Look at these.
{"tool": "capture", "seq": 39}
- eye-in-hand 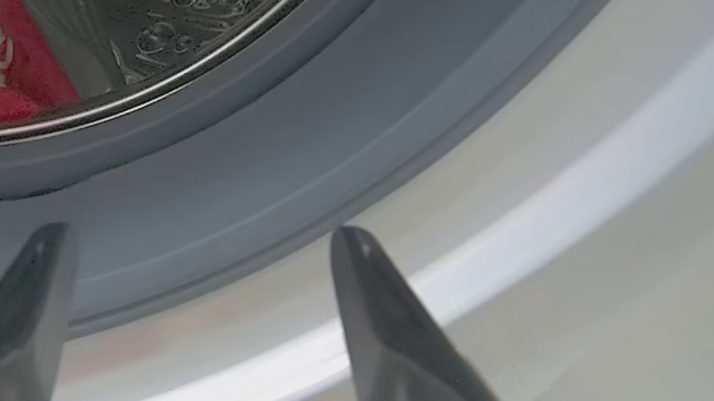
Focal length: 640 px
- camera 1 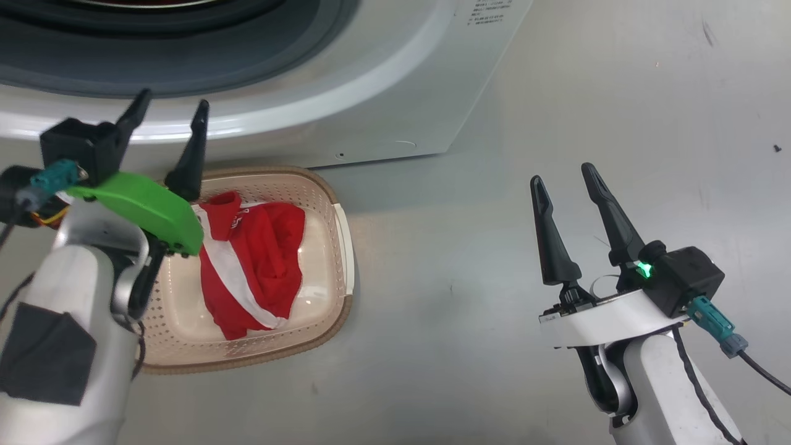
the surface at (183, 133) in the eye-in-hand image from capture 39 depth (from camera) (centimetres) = 20.1
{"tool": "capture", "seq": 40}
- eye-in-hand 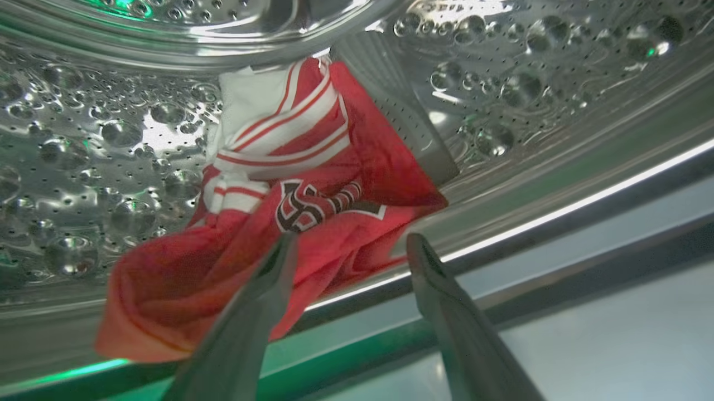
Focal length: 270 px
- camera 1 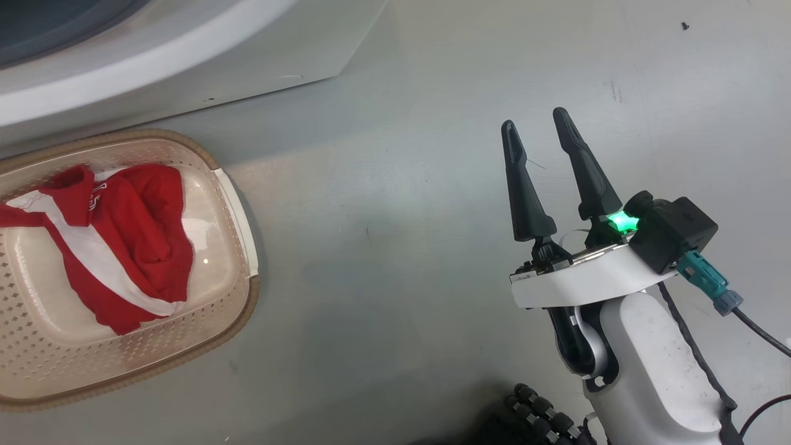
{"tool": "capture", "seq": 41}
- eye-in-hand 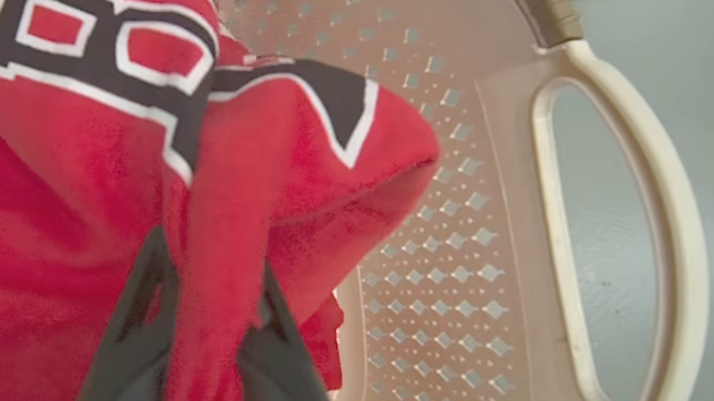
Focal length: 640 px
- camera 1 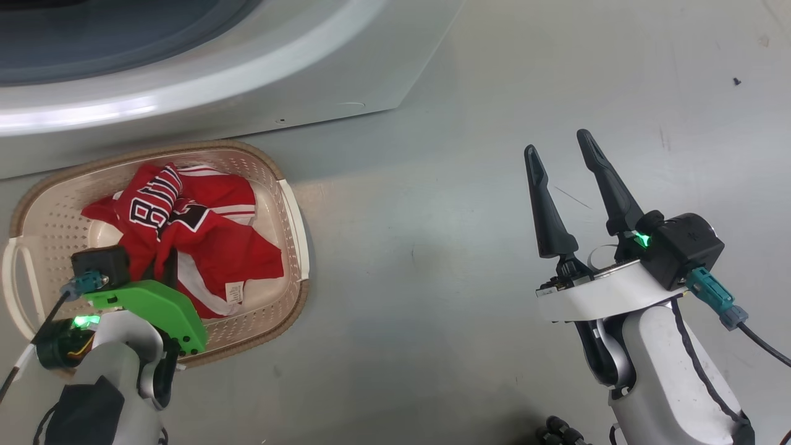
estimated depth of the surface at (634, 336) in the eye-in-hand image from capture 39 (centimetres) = 60.3
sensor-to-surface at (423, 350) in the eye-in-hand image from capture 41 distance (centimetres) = 23.7
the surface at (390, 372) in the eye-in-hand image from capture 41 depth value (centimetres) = 24.9
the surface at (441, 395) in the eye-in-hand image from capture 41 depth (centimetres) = 22.5
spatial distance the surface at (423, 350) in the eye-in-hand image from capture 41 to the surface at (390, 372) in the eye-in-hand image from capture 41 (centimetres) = 2.0
